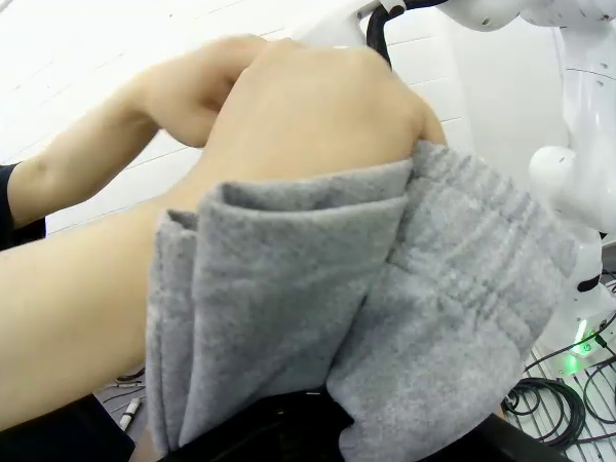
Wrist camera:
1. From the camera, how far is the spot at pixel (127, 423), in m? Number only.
1.639
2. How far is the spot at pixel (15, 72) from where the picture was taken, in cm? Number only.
149.6
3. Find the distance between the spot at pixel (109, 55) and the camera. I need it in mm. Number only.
1498
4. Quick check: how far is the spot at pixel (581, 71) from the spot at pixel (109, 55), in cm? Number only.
186.6
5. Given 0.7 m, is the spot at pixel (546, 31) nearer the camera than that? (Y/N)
N
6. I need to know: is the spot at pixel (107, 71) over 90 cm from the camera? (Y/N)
Y
